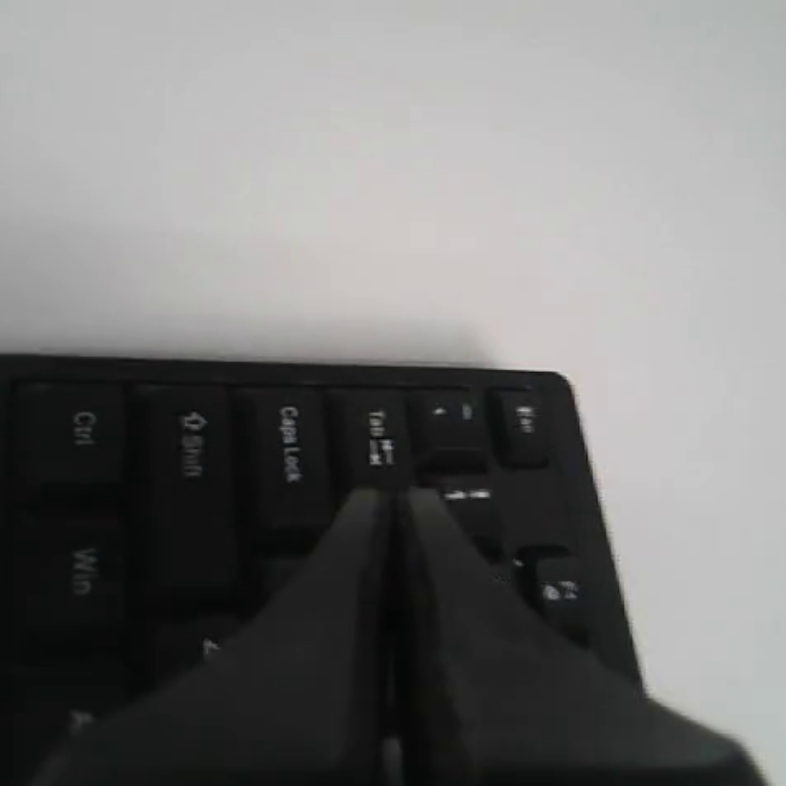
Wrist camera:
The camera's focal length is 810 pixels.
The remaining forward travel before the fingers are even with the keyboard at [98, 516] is 2 centimetres.
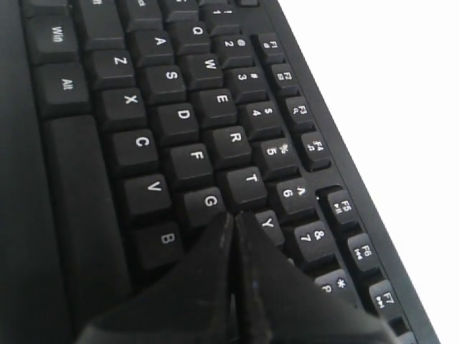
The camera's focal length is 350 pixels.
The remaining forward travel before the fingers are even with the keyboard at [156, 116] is 4 centimetres.
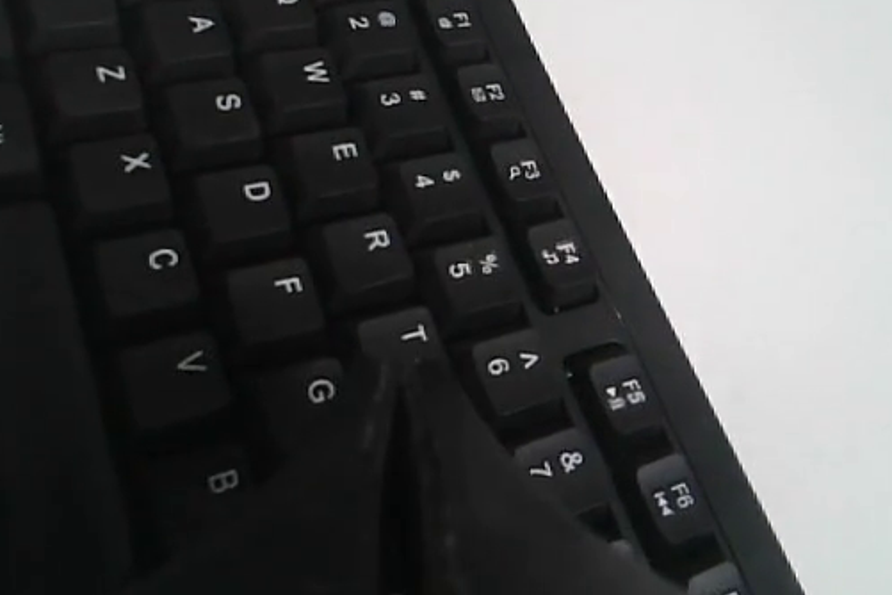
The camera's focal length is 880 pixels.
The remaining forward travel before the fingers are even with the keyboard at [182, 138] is 5 centimetres.
